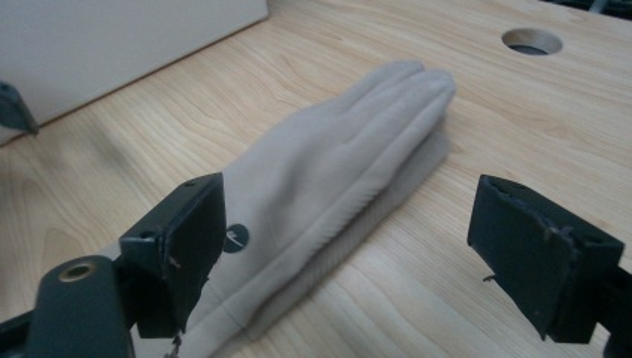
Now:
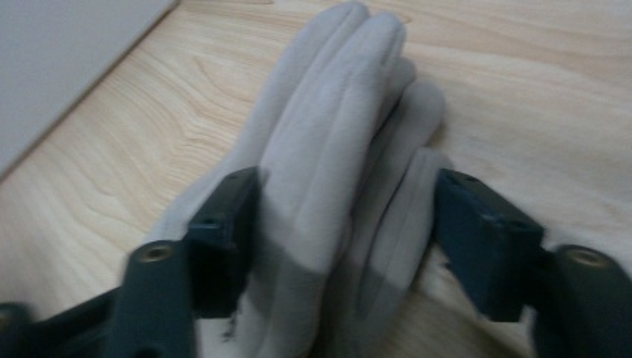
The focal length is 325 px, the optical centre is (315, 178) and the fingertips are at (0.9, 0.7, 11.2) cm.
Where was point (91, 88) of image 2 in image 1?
[192, 53]
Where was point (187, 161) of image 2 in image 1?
[276, 111]
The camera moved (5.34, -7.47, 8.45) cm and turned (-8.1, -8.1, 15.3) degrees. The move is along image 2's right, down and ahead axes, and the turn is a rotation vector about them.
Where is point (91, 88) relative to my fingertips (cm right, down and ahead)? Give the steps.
Match in image 1: (192, 53)
Lens distortion: small
With the camera's turn undone = (192, 53) rotated by (8.1, 8.1, -15.3) degrees = (202, 38)
Parallax in x = 202 − 91 = 111 px
Pixels from centre = 202 − 315 = -113 px
Depth = (focal length × move right − pixels from centre × move ahead) / parallax = (325 × 5.34 − (-113) × 8.45) / 111 = (1735.5 − (-954.85)) / 111 = 2690.35 / 111 = 24.2 cm
Right of the camera ≈ -16.8 cm
Down from the camera ≈ -6.8 cm
From the fingertips = (right, down, depth) − fingertips = (-16.8, -6.8, 24.2) − (0.9, 0.7, 11.2) = (-17.7, -7.5, 13.0) cm
Would the fingertips close on that exact spot? no
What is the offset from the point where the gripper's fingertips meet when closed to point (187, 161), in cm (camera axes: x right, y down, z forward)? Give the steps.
Match in image 1: (276, 111)
Lens distortion: small
With the camera's turn undone = (276, 111) rotated by (8.1, 8.1, -15.3) degrees = (298, 70)
Parallax in x = 298 − 187 = 111 px
Pixels from centre = 298 − 315 = -17 px
Depth = (focal length × move right − pixels from centre × move ahead) / parallax = (325 × 5.34 − (-17) × 8.45) / 111 = (1735.5 − (-143.65)) / 111 = 1879.15 / 111 = 16.9 cm
Right of the camera = (x − centre x) × depth / focal length = (187 − 315) × 16.9 / 325 = -6.7 cm
Down from the camera = (y − centre y) × depth / focal length = (161 − 178) × 16.9 / 325 = -0.9 cm
From the fingertips = (right, down, depth) − fingertips = (-6.7, -0.9, 16.9) − (0.9, 0.7, 11.2) = (-7.6, -1.6, 5.7) cm
Would the fingertips close on that exact spot? no
